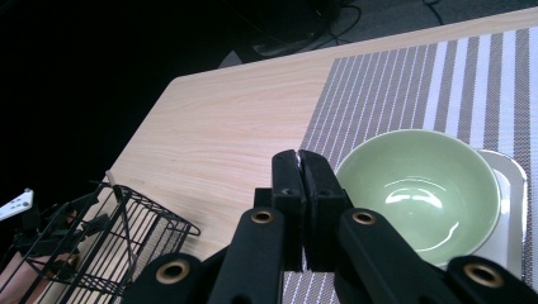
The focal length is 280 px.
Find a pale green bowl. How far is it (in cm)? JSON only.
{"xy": [414, 175], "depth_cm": 26.4}
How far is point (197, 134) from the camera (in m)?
0.554
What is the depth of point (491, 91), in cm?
30.1
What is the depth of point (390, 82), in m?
0.379
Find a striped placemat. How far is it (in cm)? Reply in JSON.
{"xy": [454, 86], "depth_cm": 32.7}
